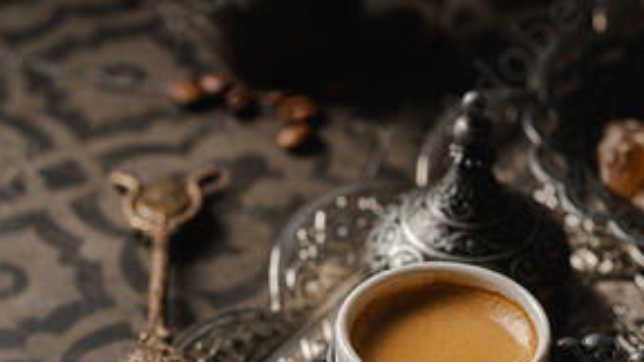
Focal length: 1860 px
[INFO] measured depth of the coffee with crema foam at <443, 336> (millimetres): 507
